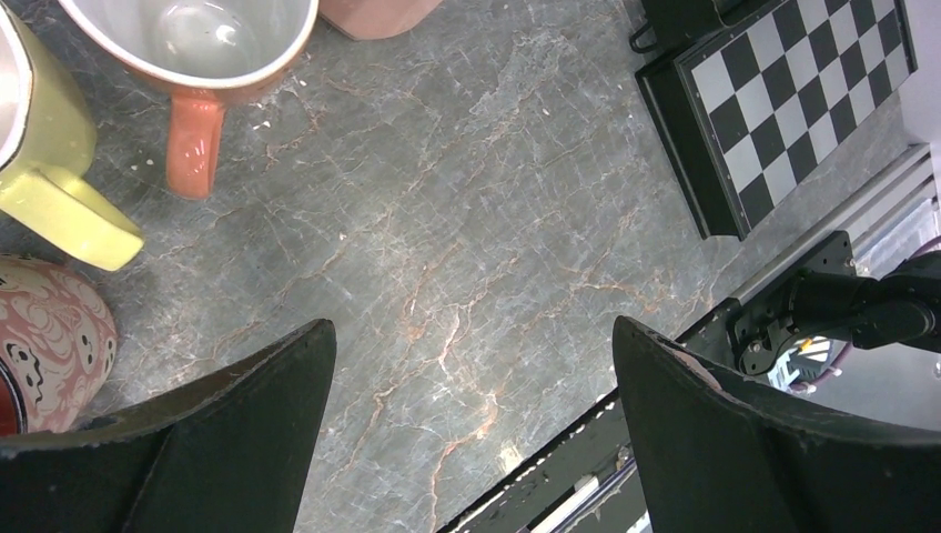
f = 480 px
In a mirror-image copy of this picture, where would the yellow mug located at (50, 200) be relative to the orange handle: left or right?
Right
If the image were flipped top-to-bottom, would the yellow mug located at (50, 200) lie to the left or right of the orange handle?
Left
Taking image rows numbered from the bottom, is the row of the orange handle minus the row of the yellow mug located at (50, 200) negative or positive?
Positive
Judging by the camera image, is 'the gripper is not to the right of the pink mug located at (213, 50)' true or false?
False
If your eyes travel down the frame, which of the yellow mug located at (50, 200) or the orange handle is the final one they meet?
The yellow mug
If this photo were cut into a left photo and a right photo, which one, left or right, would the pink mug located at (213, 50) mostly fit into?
Left
